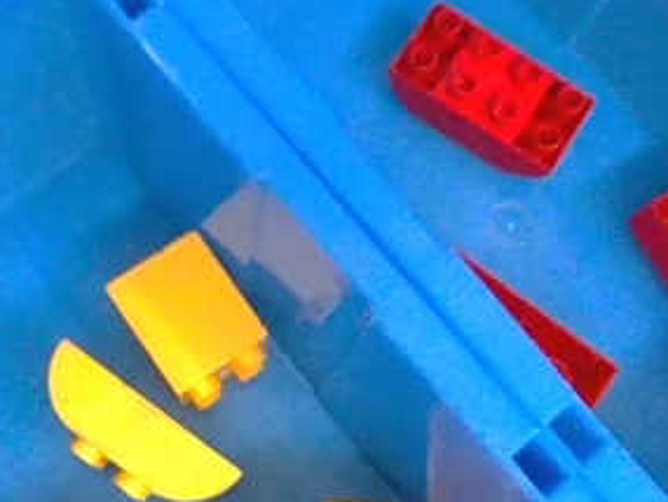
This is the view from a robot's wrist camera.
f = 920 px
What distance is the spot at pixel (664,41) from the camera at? Around 302 mm.
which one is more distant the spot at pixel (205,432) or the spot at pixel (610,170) The spot at pixel (610,170).
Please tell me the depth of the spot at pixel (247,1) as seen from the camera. Around 306 mm.
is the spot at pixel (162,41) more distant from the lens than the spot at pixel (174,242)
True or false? False.
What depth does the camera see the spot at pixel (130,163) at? Around 302 mm.
